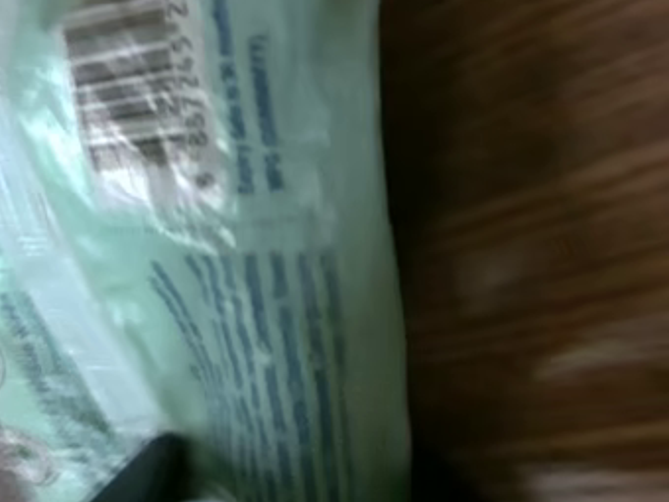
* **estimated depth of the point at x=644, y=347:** 8.3 cm
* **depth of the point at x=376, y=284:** 6.9 cm
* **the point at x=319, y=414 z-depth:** 7.0 cm
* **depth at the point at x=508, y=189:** 8.2 cm
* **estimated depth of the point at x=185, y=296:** 7.0 cm
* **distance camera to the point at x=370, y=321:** 7.0 cm
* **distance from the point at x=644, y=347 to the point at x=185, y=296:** 5.7 cm
